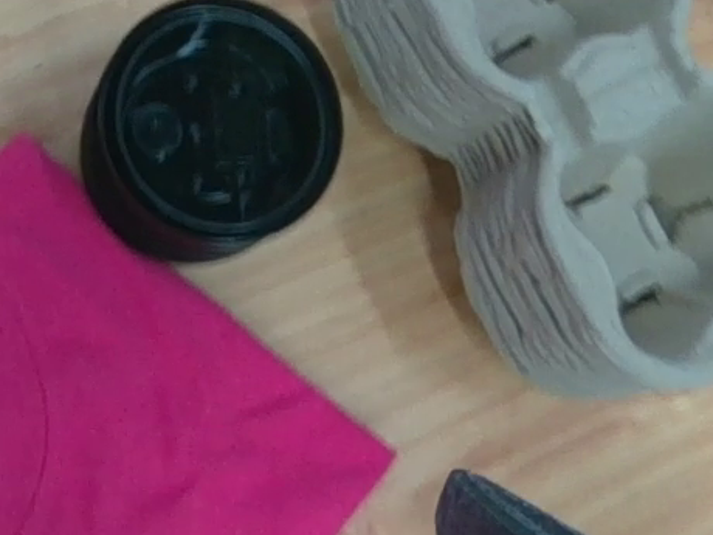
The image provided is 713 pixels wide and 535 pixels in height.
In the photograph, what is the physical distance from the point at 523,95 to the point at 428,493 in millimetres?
172

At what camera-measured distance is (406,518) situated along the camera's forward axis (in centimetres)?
43.3

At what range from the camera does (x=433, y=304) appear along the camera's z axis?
45.7 centimetres

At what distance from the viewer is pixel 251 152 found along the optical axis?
37.7cm

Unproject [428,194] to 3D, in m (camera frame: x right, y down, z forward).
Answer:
(0.029, -0.031, 0.466)

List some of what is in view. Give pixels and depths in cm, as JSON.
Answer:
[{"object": "pulp carrier", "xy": [577, 107], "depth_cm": 38.2}]

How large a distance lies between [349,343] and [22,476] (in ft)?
0.498

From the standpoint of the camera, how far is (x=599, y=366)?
37.8cm

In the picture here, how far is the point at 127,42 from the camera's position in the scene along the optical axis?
357 millimetres

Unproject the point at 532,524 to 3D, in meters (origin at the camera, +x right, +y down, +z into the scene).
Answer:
(0.020, 0.030, 0.122)

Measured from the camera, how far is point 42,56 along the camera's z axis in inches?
16.23

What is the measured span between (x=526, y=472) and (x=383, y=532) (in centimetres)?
7.2

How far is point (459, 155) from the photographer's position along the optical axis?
42.0cm

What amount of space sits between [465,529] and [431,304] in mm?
318

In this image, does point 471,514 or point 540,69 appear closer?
point 471,514

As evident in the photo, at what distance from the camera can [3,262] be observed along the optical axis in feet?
1.205

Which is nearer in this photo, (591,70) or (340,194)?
(591,70)

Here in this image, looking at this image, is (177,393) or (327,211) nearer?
(177,393)
